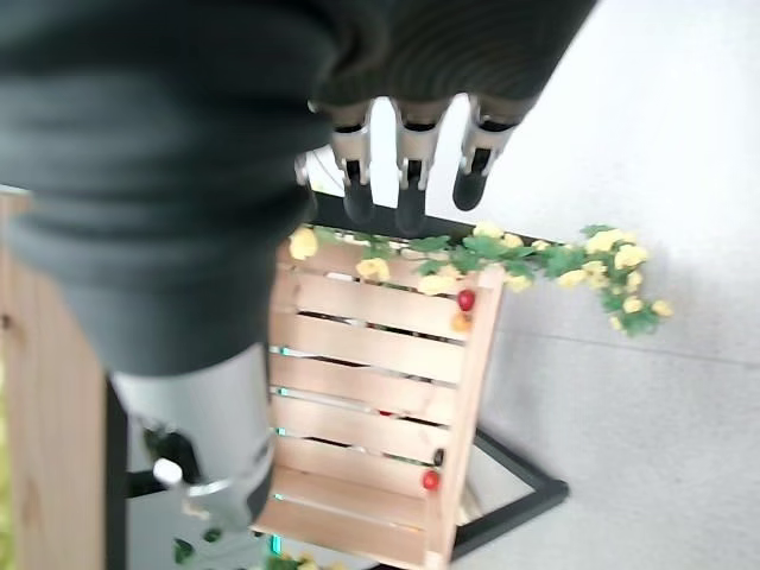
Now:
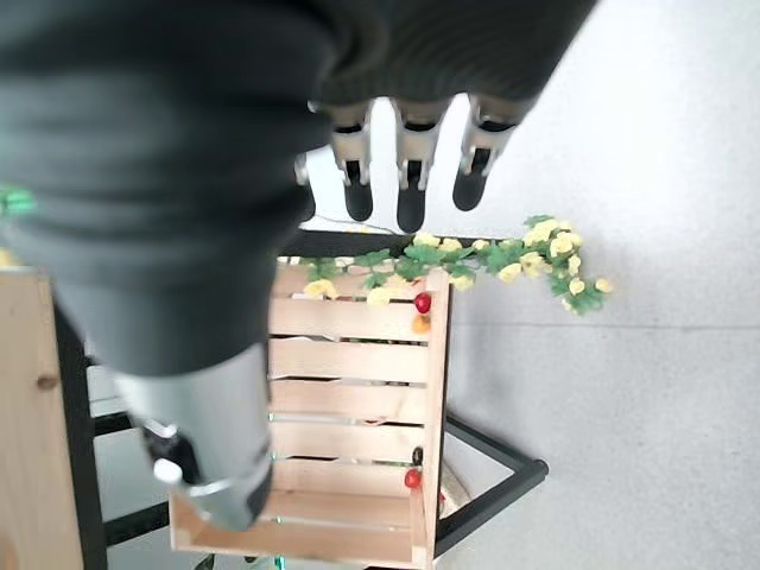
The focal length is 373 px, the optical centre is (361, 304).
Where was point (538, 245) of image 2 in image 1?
[602, 254]
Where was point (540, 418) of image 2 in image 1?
[569, 438]
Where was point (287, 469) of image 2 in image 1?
[305, 450]
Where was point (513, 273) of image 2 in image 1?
[575, 280]
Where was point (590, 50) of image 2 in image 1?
[681, 55]
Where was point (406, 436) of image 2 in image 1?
[429, 435]
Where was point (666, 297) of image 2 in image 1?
[732, 329]
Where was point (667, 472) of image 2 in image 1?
[703, 513]
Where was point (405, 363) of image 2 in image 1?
[440, 361]
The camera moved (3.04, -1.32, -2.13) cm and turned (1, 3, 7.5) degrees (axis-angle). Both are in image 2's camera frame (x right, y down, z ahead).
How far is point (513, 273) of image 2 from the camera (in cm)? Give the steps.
Same point in image 1: (575, 280)
Lens distortion: small
With the camera's turn undone = (575, 280) rotated by (-1, -3, -7.5) degrees = (545, 261)
Shift in x = 545 - 513 = 32 px
Pixels from centre = 545 - 361 = 184 px
Depth = (focal length * move right - pixels from centre * move ahead) / shift = (373 * 3.04 - 184 * (-2.13)) / 32 = (1133.92 - (-391.92)) / 32 = 1525.84 / 32 = 47.7 cm
